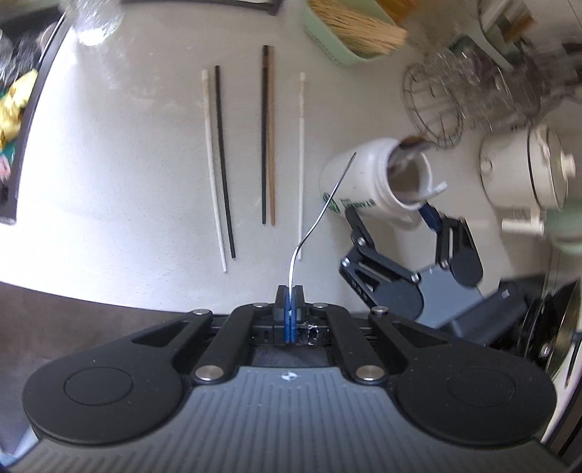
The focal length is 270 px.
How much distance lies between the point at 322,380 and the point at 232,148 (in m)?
0.30

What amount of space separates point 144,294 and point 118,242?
6.8 cm

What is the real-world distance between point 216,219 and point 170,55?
0.750 feet

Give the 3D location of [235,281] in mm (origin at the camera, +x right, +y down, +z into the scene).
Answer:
(-64, 60, 314)

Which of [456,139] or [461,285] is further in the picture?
[456,139]

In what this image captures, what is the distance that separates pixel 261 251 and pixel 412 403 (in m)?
0.28

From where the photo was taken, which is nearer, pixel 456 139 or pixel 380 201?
pixel 380 201

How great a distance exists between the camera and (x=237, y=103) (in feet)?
1.02

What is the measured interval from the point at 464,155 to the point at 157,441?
1.943 feet

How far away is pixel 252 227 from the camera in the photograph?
320 millimetres

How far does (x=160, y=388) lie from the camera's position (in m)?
0.05

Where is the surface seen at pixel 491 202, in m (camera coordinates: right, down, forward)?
(0.450, -0.060, 0.489)

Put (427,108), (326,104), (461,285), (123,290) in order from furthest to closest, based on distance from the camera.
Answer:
(427,108) > (326,104) > (123,290) > (461,285)

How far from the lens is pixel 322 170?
345 millimetres

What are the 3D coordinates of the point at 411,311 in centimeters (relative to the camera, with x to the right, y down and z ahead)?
(11.1, 7.5, 22.5)

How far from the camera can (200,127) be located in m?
0.30

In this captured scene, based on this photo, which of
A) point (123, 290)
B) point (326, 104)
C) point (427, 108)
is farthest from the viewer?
point (427, 108)

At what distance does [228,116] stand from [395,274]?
26.0 cm

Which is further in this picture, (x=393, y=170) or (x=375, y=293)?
(x=393, y=170)

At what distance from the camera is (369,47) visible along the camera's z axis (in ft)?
1.03

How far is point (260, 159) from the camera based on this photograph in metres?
0.32

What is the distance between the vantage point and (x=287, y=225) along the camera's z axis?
0.33m

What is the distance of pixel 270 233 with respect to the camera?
0.33 metres
